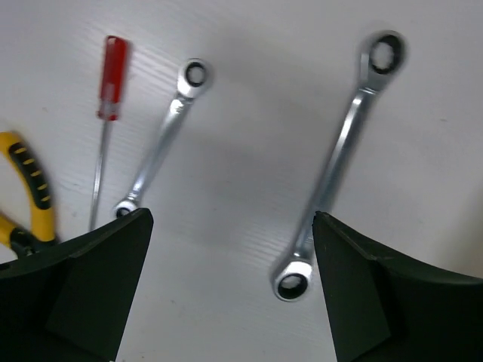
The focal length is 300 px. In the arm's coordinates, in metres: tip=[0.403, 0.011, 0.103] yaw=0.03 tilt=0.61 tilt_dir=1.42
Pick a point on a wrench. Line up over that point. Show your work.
Wrench: at (290, 278)
Where the gripper would land: (220, 174)
Gap right in the picture ≈ 0.063 m
Gap up in the picture ≈ -0.099 m
Picture right, in the arm's axes = (cos(yaw), sin(yaw)) = (cos(0.03), sin(0.03)) = (1.000, 0.030)
Picture up, in the arm's axes = (-sin(yaw), cos(yaw)) = (-0.030, 1.000)
Move = gap right * picture right + gap up * picture up = 0.063 * (1.000, 0.030) + (-0.099) * (-0.030, 1.000) = (0.066, -0.097) m
New position = tip + move = (0.403, 0.011) + (0.066, -0.097) = (0.469, -0.086) m
Length of the move = sqrt(0.066^2 + (-0.097)^2) = 0.117 m
Lined up before moving (within 0.02 m)? 0.117 >= 0.02, so no
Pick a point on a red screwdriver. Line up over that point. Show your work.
Red screwdriver: at (116, 52)
Where the gripper would land: (220, 174)
Gap right in the picture ≈ -0.066 m
Gap up in the picture ≈ 0.086 m
Picture right, in the arm's axes = (cos(yaw), sin(yaw)) = (cos(0.03), sin(0.03)) = (1.000, 0.030)
Picture up, in the arm's axes = (-sin(yaw), cos(yaw)) = (-0.030, 1.000)
Move = gap right * picture right + gap up * picture up = -0.066 * (1.000, 0.030) + 0.086 * (-0.030, 1.000) = (-0.069, 0.084) m
New position = tip + move = (0.403, 0.011) + (-0.069, 0.084) = (0.334, 0.095) m
Length of the move = sqrt((-0.069)^2 + 0.084^2) = 0.109 m
Lined up before moving (within 0.02 m)? 0.109 >= 0.02, so no
